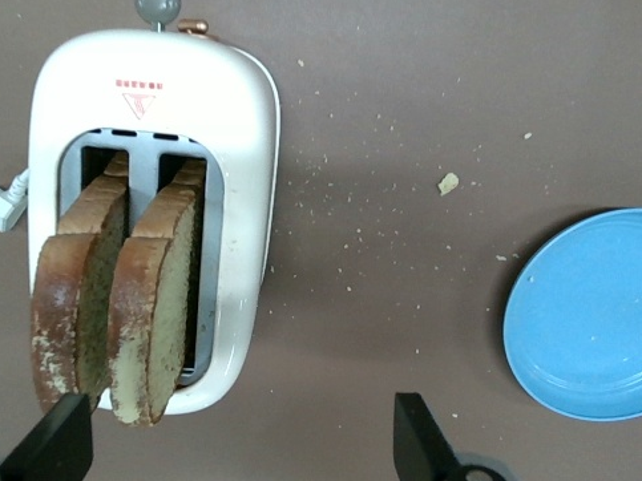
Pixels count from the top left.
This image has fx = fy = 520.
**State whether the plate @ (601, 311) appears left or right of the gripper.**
Right.

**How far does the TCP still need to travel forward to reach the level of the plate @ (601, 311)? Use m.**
~0.290 m.

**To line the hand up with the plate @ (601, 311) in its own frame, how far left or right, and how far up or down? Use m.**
Right: 0.300 m and down: 0.054 m.

